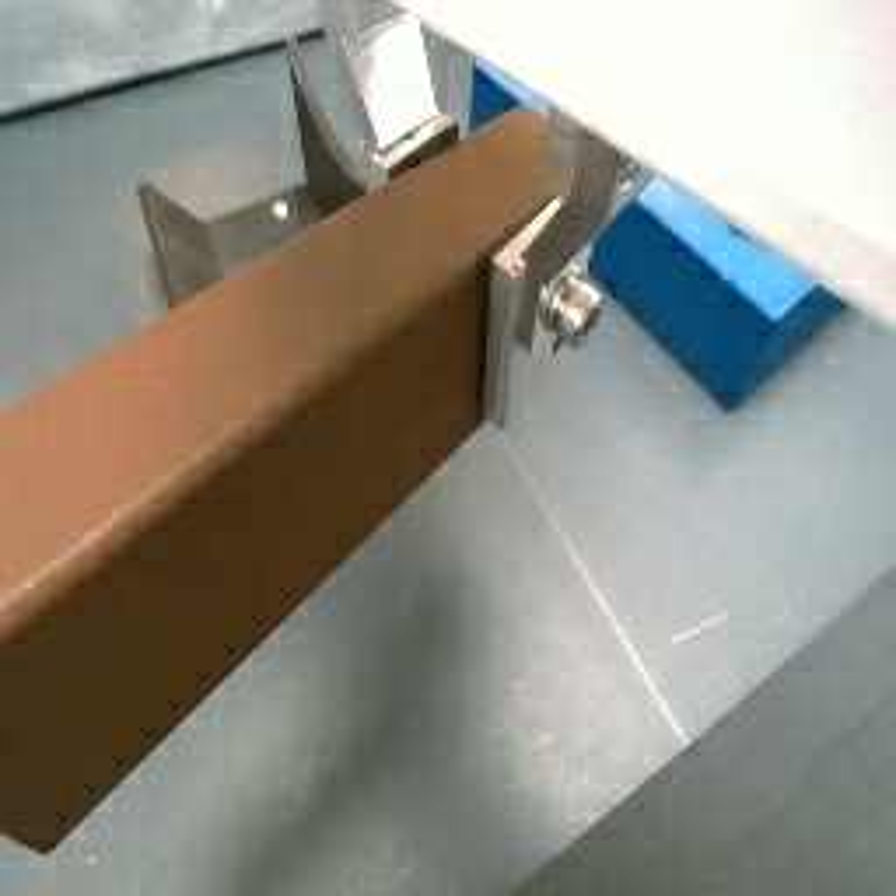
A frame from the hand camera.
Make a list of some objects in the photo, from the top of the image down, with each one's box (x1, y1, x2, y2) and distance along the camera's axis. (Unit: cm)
gray metal bracket: [140, 14, 458, 308], 30.7 cm
blue block: [472, 63, 844, 410], 26.8 cm
gray metal bracket: [483, 112, 648, 427], 11.6 cm

